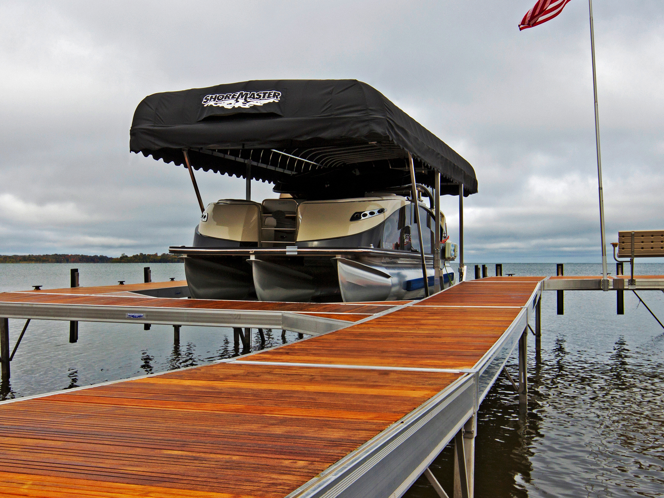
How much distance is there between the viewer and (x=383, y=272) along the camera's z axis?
7.48 m

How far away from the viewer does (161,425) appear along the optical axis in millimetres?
2000

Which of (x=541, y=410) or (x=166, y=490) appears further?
(x=541, y=410)

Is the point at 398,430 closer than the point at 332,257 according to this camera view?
Yes

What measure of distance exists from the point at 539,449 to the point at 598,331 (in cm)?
1194

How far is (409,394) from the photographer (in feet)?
8.14

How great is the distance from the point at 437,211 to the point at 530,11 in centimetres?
535

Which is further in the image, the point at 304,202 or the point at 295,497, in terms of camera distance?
the point at 304,202

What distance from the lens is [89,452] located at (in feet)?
5.57

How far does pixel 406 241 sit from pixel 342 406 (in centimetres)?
644

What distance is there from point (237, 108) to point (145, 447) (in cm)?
564

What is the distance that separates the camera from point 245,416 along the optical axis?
213 cm

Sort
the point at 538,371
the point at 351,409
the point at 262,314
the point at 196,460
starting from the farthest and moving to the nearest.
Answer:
the point at 538,371
the point at 262,314
the point at 351,409
the point at 196,460

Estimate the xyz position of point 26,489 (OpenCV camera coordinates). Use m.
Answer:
(-0.83, 0.65, 1.41)

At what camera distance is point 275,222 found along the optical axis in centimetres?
818

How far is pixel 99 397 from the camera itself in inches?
97.9

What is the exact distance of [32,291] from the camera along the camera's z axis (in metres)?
9.55

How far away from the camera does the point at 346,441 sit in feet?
5.95

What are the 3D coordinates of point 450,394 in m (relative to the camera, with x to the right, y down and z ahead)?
(0.56, 0.69, 2.44)

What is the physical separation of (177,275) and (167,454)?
56.1 metres

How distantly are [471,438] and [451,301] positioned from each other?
13.6 ft

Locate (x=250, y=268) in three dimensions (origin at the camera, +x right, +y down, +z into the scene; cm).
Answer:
(-126, 31, 805)

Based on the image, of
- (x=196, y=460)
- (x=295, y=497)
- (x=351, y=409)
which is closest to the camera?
(x=295, y=497)
